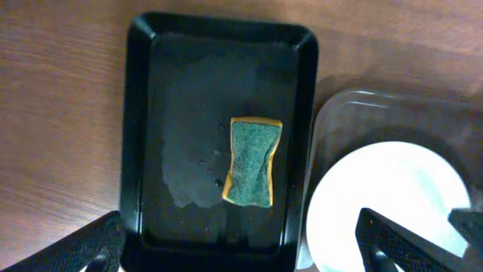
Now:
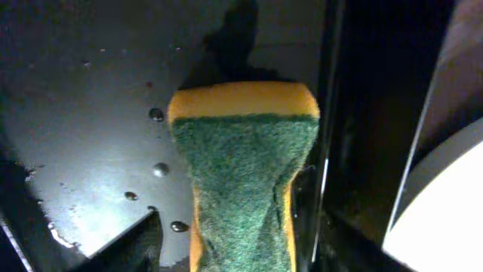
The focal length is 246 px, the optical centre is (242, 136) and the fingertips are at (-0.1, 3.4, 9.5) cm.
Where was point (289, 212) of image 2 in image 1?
[270, 170]
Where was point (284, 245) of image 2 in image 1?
[267, 182]
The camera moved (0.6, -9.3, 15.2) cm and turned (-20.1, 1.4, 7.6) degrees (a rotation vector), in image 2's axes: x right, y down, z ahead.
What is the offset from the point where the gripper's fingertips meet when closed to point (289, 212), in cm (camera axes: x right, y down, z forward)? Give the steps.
Same point in image 1: (270, 170)
Lens distortion: small
Without the rotation = (270, 170) rotated by (20.1, -1.4, -7.6) degrees = (263, 79)
Disparity in y = 79 - 212 = -133 px
Pixels from centre = 79 - 136 = -57 px
Depth = (focal length * move down - pixels from centre * move ahead) / disparity = (246 * (-9.3) - (-57) * 15.2) / (-133) = (-2287.8 - (-866.4)) / (-133) = -1421.4 / (-133) = 10.7 cm
Right of the camera = (x - centre x) * depth / focal length = (289 - 242) * 10.7 / 246 = 2.0 cm
Down from the camera = (y - centre y) * depth / focal length = (212 - 136) * 10.7 / 246 = 3.3 cm
From the fingertips = (right, down, depth) - fingertips = (2.0, 3.3, 10.7) - (-0.1, 3.4, 9.5) = (2.1, -0.1, 1.2) cm
Would closing now pinch that exact spot? maybe
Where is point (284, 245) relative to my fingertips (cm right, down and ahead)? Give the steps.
Same point in image 1: (267, 182)
Lens distortion: small
Without the rotation = (267, 182) rotated by (20.1, -1.4, -7.6) degrees = (261, 92)
Disparity in y = 92 - 245 = -153 px
Pixels from centre = 92 - 136 = -44 px
Depth = (focal length * move down - pixels from centre * move ahead) / disparity = (246 * (-9.3) - (-44) * 15.2) / (-153) = (-2287.8 - (-668.8)) / (-153) = -1619 / (-153) = 10.6 cm
Right of the camera = (x - centre x) * depth / focal length = (284 - 242) * 10.6 / 246 = 1.8 cm
Down from the camera = (y - centre y) * depth / focal length = (245 - 136) * 10.6 / 246 = 4.7 cm
From the fingertips = (right, down, depth) - fingertips = (1.8, 4.7, 10.6) - (-0.1, 3.4, 9.5) = (1.9, 1.3, 1.1) cm
Would closing now pinch that exact spot? maybe
